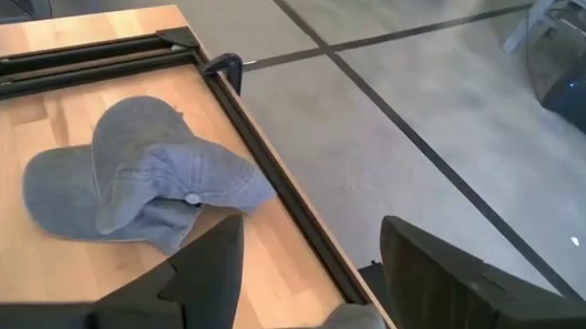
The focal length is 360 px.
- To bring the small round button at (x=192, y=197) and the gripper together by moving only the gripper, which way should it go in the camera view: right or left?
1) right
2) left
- 2)
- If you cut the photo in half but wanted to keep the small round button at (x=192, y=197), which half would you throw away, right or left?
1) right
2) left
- 1)
